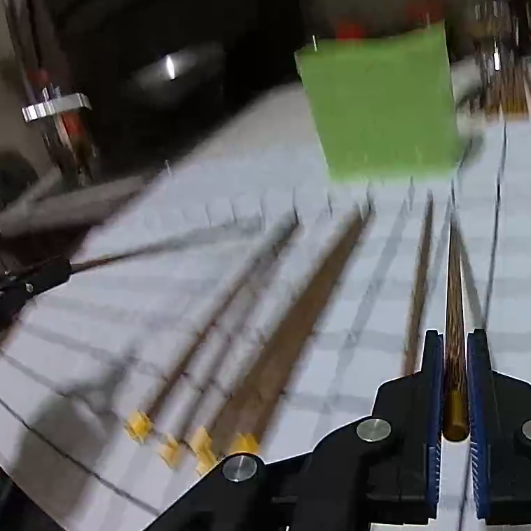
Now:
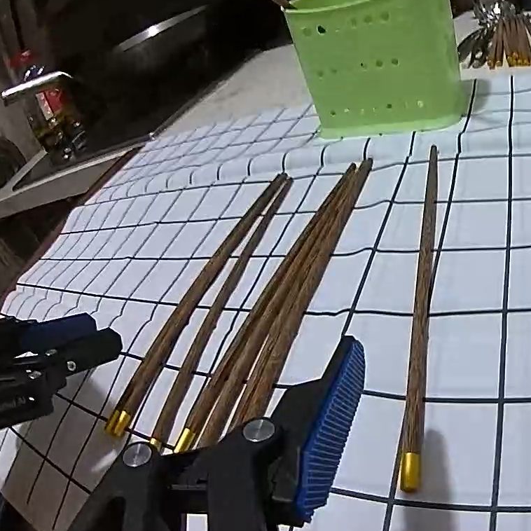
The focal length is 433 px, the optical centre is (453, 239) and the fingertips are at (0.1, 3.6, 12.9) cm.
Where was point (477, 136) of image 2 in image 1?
[469, 181]
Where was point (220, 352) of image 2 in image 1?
[233, 368]
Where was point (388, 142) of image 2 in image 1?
[388, 185]
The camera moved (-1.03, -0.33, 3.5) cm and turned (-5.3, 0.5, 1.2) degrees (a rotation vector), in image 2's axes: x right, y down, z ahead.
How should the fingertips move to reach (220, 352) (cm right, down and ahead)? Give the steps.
Same point in image 1: (233, 368)
Lens distortion: too large to triangulate
Estimated depth: about 21.3 cm
Right of the camera: about -13.1 cm
Down from the camera: about 6.4 cm
From the fingertips = (right, down, depth) - fingertips = (-13.1, 6.4, 21.3) - (0.1, 3.6, 12.9) = (-13.2, 2.8, 8.4) cm
If I closed now, would that point be between the fingertips? no
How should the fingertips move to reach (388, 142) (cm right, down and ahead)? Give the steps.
Same point in image 1: (388, 185)
Lens distortion: small
Without the rotation = (388, 185) rotated by (5.3, -0.5, -1.2) degrees = (382, 145)
Shift in x = 382 - 388 = -6 px, too small to triangulate
Estimated depth: about 34.6 cm
Right of the camera: about -5.3 cm
Down from the camera: about -7.9 cm
From the fingertips = (right, down, depth) - fingertips = (-5.3, -7.9, 34.6) - (0.1, 3.6, 12.9) = (-5.4, -11.5, 21.7) cm
If I closed now, would that point be between the fingertips? no
